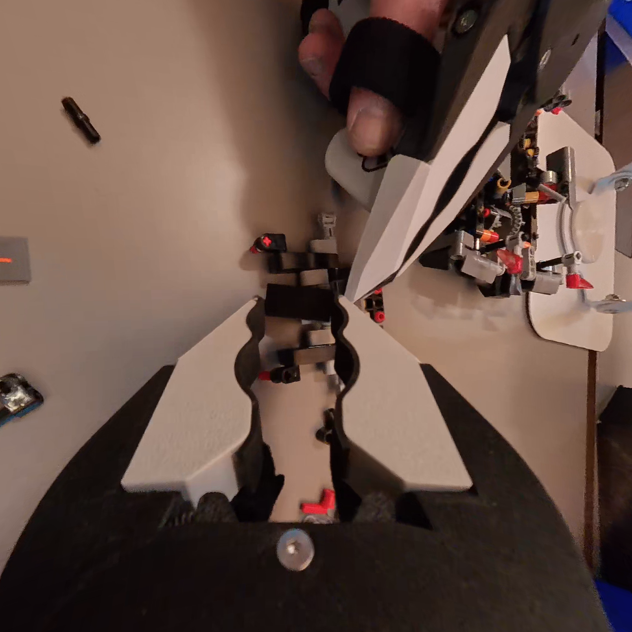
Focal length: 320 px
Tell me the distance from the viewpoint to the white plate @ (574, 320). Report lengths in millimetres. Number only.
329
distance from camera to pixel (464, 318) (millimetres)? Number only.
248
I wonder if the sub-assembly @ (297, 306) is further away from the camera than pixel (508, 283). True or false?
false
